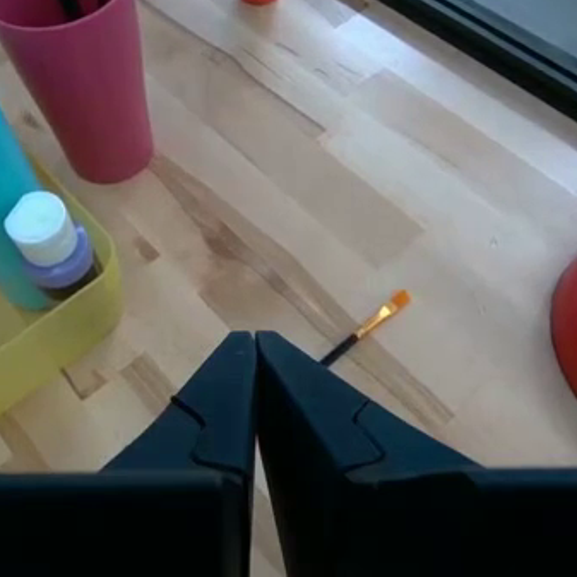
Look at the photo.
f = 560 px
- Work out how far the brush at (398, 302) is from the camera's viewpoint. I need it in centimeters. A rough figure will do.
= 31
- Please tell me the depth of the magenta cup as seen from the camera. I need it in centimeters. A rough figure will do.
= 27
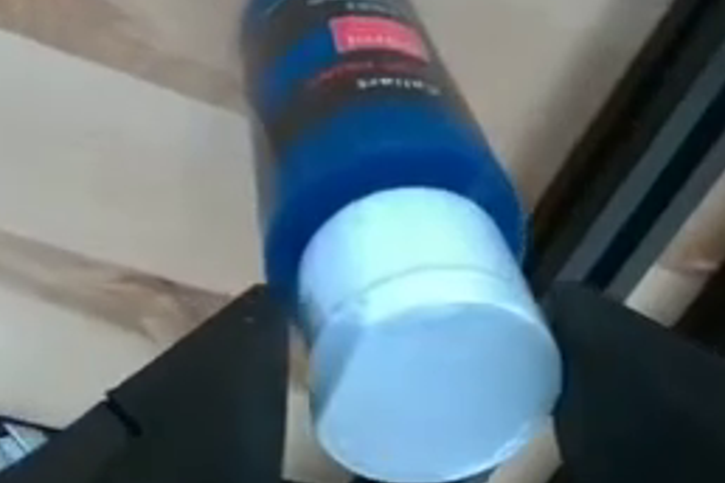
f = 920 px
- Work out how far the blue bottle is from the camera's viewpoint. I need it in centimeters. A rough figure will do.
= 11
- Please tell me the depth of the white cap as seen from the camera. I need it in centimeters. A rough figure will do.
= 9
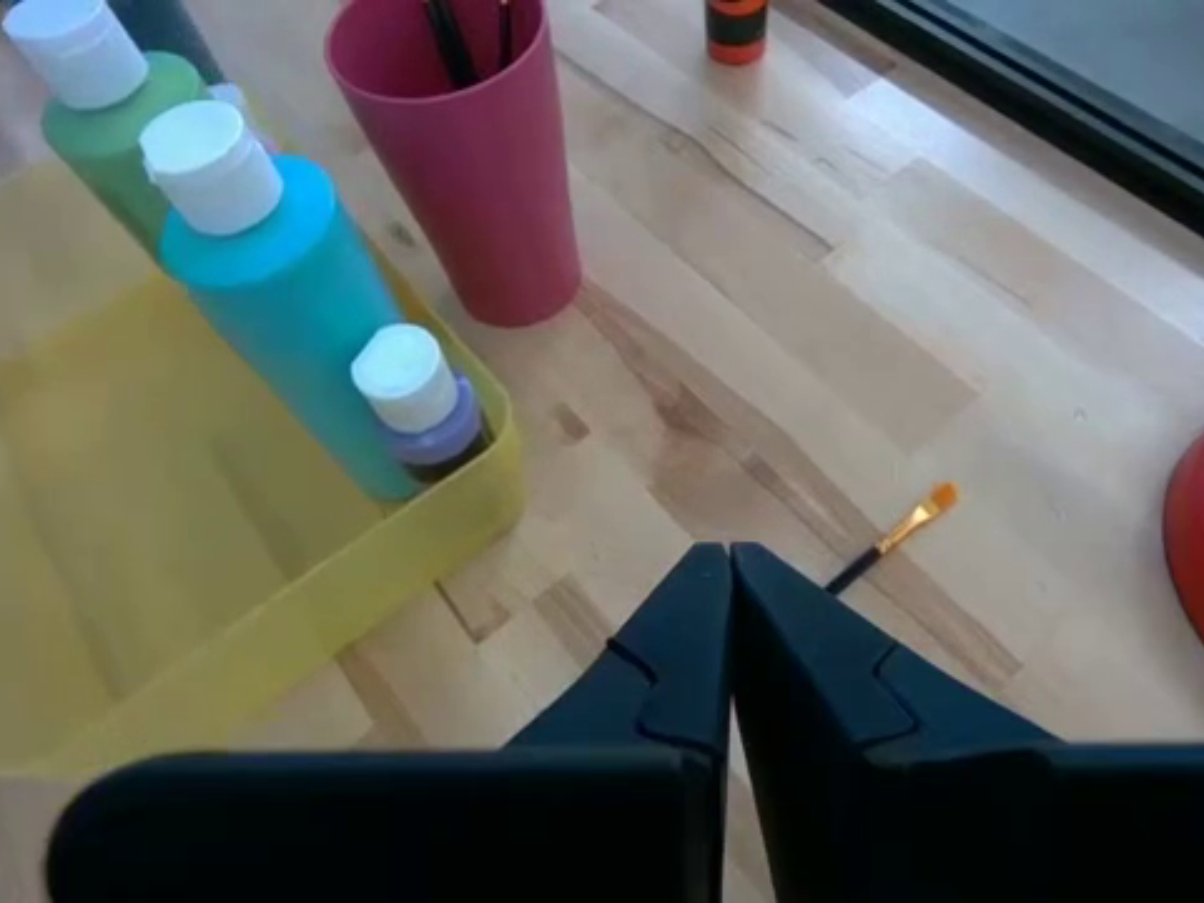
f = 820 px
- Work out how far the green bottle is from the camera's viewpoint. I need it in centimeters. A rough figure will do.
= 24
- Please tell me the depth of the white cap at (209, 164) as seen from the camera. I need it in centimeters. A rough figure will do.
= 19
